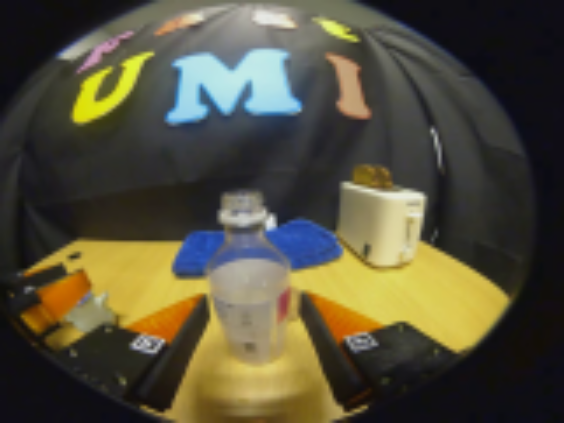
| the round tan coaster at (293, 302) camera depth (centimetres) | 24 |
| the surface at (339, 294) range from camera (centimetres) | 26 |
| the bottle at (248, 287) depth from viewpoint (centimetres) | 9 |
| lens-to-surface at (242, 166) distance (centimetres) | 44 |
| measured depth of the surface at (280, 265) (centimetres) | 11 |
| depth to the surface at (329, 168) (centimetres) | 50 |
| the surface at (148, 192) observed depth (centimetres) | 39 |
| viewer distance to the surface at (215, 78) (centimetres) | 36 |
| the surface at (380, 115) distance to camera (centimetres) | 51 |
